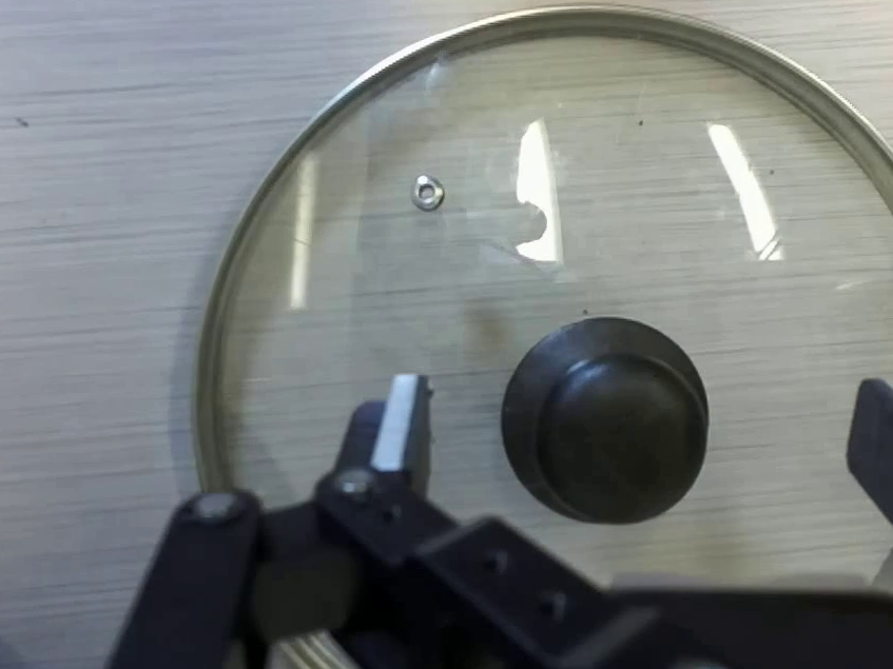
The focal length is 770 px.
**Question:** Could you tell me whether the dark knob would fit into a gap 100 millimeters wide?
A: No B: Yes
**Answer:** B

